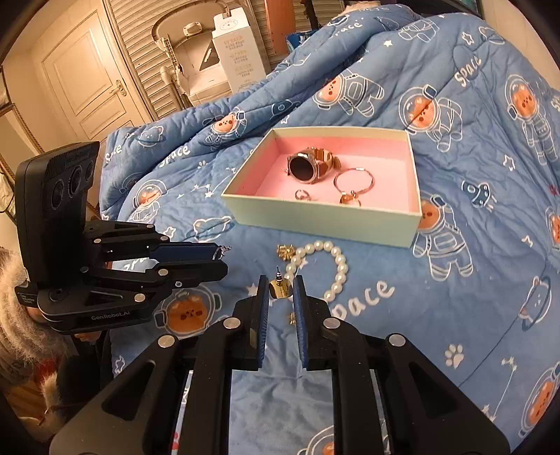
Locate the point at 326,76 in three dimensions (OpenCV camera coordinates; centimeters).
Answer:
(8.6, -27.5, 32.0)

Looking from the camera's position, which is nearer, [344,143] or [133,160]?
[344,143]

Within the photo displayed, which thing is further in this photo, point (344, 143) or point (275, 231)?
point (344, 143)

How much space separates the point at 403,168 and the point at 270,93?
0.815 feet

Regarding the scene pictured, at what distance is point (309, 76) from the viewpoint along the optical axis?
0.299m

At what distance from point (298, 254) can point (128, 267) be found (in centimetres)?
22.5

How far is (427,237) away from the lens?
0.179 metres

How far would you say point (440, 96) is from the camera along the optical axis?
0.644 feet

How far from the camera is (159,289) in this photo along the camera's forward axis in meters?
0.117

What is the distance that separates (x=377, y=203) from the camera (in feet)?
0.738

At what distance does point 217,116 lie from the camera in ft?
1.202

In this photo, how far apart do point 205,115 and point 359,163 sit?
292 millimetres

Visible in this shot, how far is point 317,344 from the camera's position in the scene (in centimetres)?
7.2

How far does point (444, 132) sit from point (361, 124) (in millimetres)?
131

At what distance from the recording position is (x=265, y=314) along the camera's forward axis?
0.092 m

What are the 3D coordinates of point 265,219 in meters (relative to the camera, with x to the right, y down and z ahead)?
(-0.015, -0.007, 0.230)

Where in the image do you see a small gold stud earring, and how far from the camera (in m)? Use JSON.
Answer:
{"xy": [279, 289], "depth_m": 0.121}

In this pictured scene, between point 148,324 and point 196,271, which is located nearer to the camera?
point 196,271
